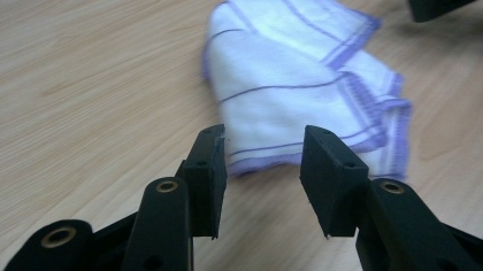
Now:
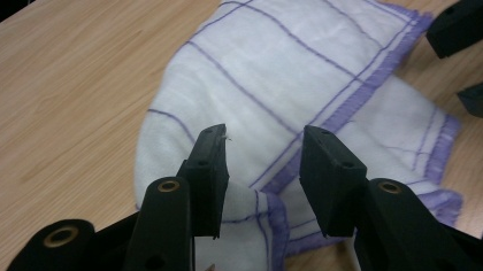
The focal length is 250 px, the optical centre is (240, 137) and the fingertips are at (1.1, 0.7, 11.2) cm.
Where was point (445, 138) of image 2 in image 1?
[397, 85]
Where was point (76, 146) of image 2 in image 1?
[99, 74]
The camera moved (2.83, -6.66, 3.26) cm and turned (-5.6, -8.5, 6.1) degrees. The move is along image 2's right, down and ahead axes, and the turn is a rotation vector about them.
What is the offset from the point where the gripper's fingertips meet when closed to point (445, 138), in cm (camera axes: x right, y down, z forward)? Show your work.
Match in image 1: (397, 85)
Lens distortion: small
With the camera's turn undone = (397, 85) rotated by (5.6, 8.5, -6.1) degrees = (452, 30)
Disparity in y = 30 − 138 = -108 px
Pixels from centre = 30 − 137 = -107 px
Depth = (focal length × move down − pixels from centre × move ahead) ÷ disparity = (250 × (-6.66) − (-107) × 3.26) ÷ (-108) = (-1665 − (-348.82)) ÷ (-108) = -1316.18 ÷ (-108) = 12.2 cm
Right of the camera ≈ 10.2 cm
Down from the camera ≈ 0.0 cm
From the fingertips = (right, down, depth) − fingertips = (10.2, 0.0, 12.2) − (1.1, 0.7, 11.2) = (9.1, -0.7, 1.0) cm
Would the fingertips close on that exact spot? no
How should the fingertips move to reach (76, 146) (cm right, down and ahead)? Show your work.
Match in image 1: (99, 74)
Lens distortion: small
With the camera's turn undone = (99, 74) rotated by (5.6, 8.5, -6.1) degrees = (135, 66)
Disparity in y = 66 − 146 = -80 px
Pixels from centre = 66 − 137 = -71 px
Depth = (focal length × move down − pixels from centre × move ahead) ÷ disparity = (250 × (-6.66) − (-71) × 3.26) ÷ (-80) = (-1665 − (-231.46)) ÷ (-80) = -1433.54 ÷ (-80) = 17.9 cm
Right of the camera ≈ -11.9 cm
Down from the camera ≈ 0.7 cm
From the fingertips = (right, down, depth) − fingertips = (-11.9, 0.7, 17.9) − (1.1, 0.7, 11.2) = (-13.0, 0.0, 6.7) cm
Would the fingertips close on that exact spot? no
